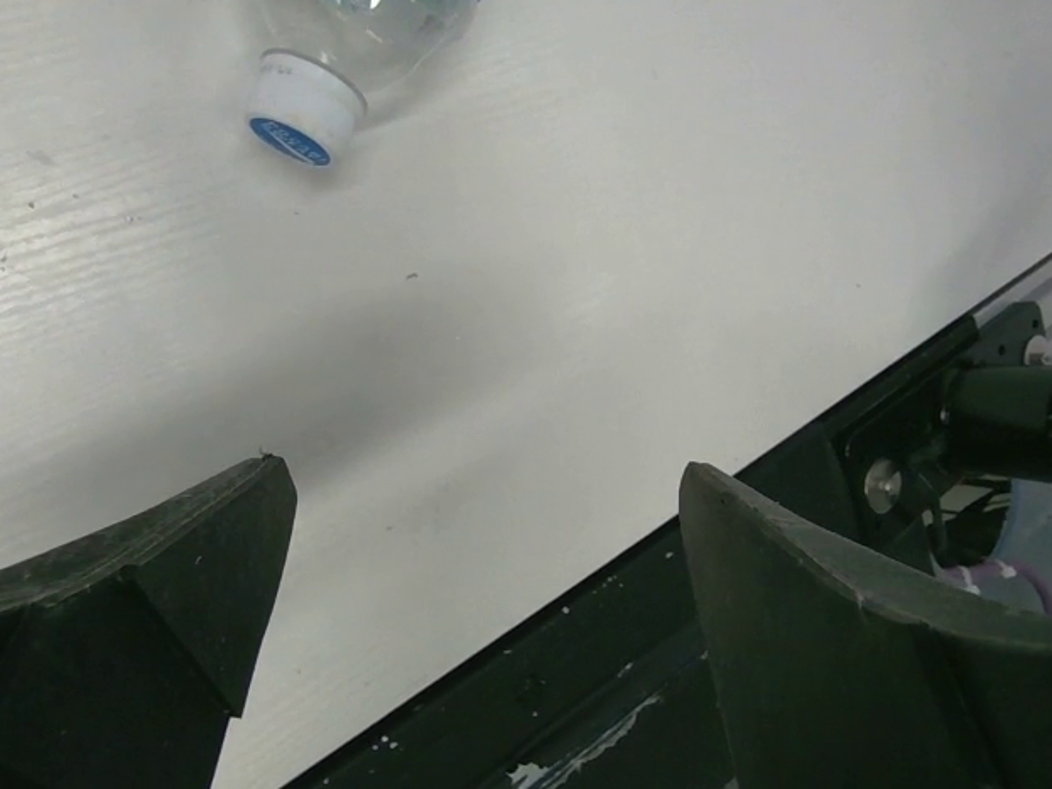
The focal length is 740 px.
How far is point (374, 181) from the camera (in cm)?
26.0
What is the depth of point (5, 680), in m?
0.066
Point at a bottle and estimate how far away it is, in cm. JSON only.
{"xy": [355, 27], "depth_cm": 22.5}
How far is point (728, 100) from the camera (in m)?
0.336
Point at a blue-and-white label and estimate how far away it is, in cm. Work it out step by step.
Location: (284, 139)
Endpoints: (250, 121), (330, 161)
Size in pixels = sqrt((330 - 250)**2 + (161 - 121)**2) = 89 px
Actual size ~ 2.4 cm
Distance from the camera = focal length * actual size / size in pixels = 740 * 2.4 / 89 = 20.0 cm
